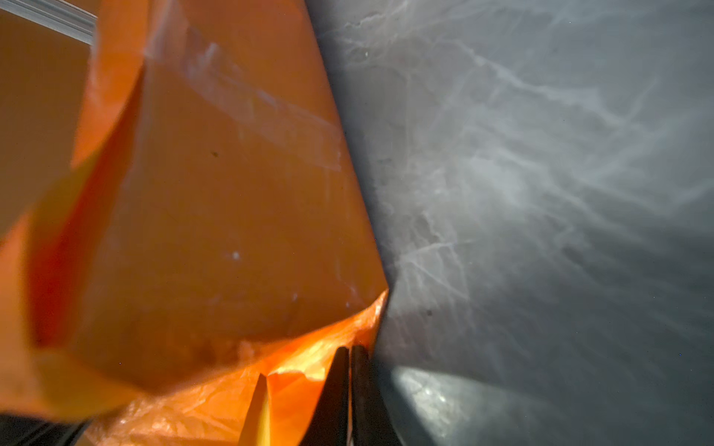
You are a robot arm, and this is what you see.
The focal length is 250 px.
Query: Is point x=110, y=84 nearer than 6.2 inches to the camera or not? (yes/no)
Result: Yes.
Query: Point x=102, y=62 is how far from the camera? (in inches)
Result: 2.7 inches.
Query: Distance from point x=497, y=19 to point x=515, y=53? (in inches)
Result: 0.5 inches.
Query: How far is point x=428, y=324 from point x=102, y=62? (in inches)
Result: 4.6 inches.
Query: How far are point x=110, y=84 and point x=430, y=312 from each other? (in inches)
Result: 4.2 inches.
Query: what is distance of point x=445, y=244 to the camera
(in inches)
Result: 3.1 inches.
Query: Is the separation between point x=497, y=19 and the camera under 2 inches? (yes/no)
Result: No.
